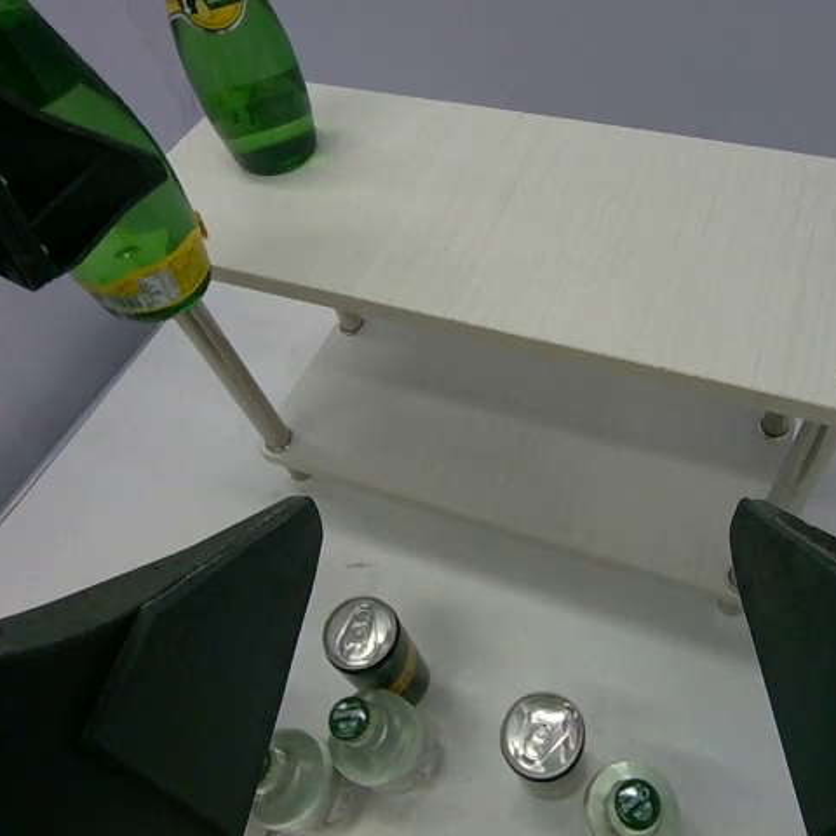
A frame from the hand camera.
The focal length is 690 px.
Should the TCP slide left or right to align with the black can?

Left

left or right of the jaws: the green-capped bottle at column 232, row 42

Left

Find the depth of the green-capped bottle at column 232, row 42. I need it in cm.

38.9 cm

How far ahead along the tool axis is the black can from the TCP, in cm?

11.6 cm

